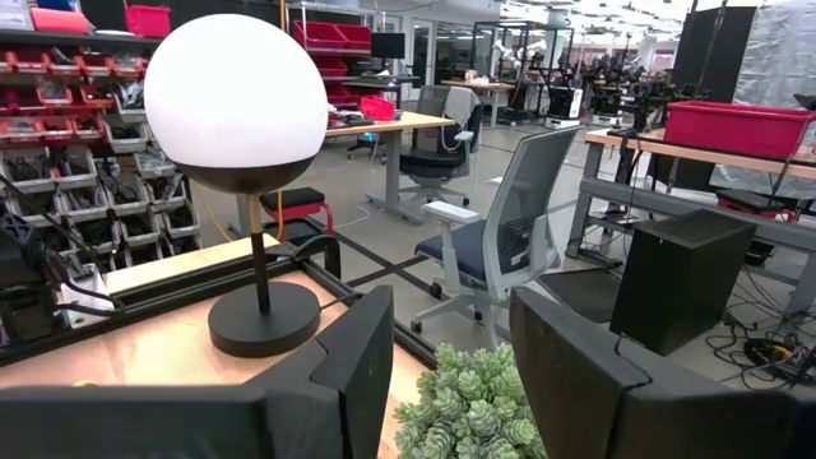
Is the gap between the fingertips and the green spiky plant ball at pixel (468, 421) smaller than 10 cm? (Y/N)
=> N.
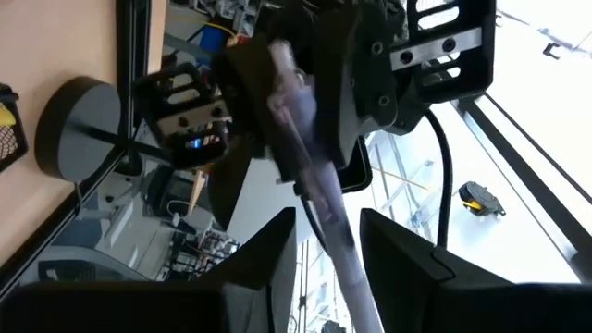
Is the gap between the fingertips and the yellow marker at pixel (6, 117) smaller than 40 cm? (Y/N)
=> Y.
